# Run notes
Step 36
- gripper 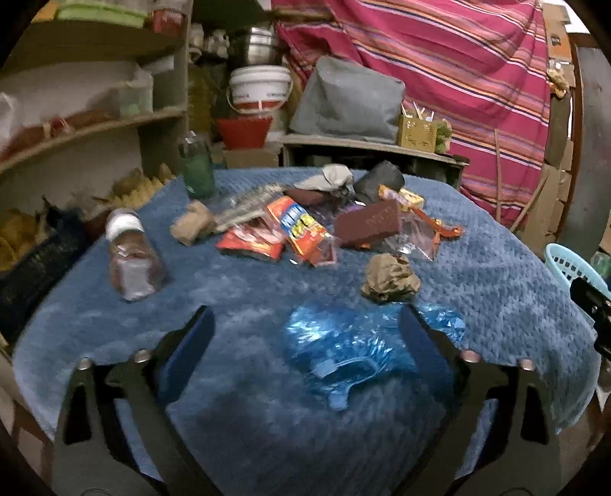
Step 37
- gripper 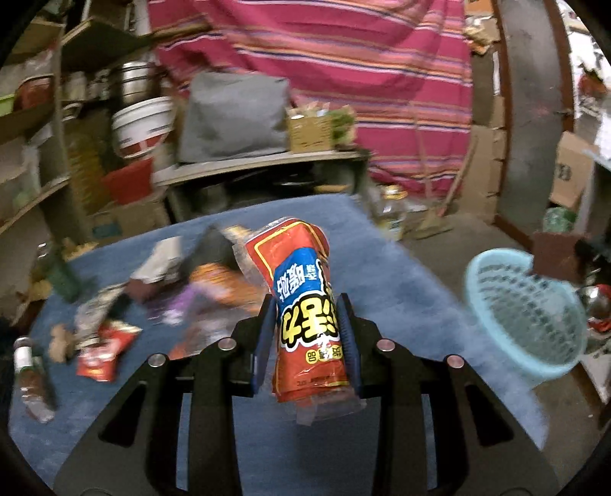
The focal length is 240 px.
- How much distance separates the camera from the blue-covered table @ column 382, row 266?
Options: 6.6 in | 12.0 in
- 12.0 in
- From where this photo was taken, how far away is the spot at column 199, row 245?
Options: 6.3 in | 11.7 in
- 11.7 in
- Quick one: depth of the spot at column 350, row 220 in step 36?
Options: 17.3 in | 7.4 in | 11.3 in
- 11.3 in
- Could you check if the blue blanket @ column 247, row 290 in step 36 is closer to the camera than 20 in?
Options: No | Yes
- Yes
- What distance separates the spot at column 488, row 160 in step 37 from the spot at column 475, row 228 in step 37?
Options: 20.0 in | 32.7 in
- 20.0 in
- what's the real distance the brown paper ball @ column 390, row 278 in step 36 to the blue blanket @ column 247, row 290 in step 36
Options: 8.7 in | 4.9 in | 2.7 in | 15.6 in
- 4.9 in
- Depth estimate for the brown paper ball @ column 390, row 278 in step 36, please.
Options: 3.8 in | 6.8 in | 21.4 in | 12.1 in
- 6.8 in
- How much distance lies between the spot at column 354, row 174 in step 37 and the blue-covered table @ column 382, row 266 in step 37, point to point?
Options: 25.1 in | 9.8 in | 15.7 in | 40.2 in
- 25.1 in
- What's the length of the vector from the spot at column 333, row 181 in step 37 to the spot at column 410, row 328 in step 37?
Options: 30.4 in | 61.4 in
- 30.4 in
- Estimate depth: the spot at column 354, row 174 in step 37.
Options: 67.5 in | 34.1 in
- 34.1 in
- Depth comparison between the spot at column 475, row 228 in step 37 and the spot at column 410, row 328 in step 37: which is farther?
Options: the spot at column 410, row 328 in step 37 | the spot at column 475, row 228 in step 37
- the spot at column 475, row 228 in step 37
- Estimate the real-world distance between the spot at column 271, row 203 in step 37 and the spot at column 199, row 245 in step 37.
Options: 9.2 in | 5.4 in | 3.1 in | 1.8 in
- 9.2 in
